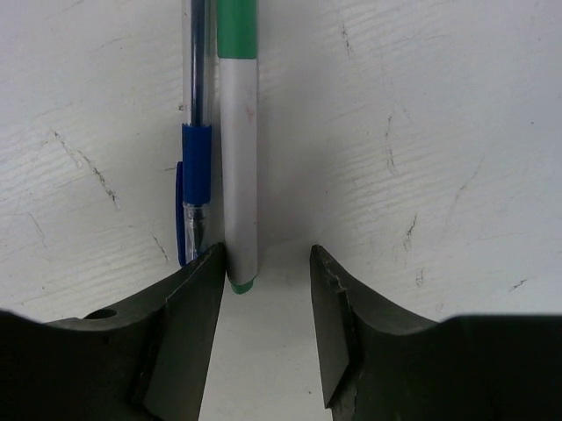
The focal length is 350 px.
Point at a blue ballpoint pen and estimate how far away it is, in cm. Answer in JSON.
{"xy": [194, 170], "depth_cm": 12.5}
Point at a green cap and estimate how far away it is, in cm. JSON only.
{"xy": [237, 15], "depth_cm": 10.6}
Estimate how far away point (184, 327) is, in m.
0.088
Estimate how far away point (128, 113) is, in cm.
12.5
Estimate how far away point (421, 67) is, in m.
0.117
